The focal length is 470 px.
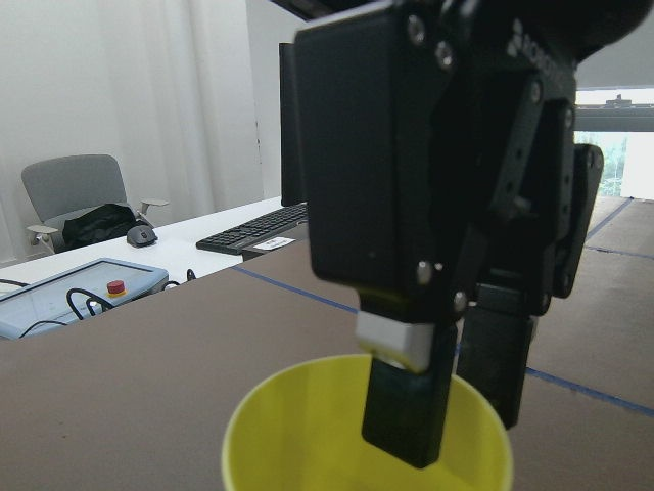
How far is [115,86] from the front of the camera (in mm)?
2411

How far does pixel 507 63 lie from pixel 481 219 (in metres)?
0.040

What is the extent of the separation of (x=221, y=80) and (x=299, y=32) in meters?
2.397

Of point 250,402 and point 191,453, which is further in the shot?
point 191,453

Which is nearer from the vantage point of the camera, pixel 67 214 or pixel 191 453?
pixel 191 453

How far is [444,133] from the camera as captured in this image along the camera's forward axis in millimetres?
113

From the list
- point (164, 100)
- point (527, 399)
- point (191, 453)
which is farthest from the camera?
point (164, 100)

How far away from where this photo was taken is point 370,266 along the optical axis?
11.1cm

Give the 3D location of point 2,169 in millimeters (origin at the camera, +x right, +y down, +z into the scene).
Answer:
(-1445, -348, 2104)

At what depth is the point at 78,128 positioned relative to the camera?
2.318 metres

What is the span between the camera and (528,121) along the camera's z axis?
0.125 meters

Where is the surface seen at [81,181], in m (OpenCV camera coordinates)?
(-1.156, -0.310, 2.229)

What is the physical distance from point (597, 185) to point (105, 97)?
2620 millimetres

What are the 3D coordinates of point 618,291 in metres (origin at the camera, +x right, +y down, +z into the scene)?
(0.373, 0.056, 0.605)

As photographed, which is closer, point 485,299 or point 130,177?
point 485,299

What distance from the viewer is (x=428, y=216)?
0.111 meters

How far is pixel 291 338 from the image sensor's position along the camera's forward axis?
1.746 feet

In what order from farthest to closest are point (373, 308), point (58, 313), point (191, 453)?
point (58, 313)
point (191, 453)
point (373, 308)

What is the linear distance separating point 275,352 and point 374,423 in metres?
0.413

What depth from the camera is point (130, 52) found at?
2429 mm

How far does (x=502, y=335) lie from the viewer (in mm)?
181

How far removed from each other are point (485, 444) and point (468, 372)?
7.8 cm

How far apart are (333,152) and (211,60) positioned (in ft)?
7.948
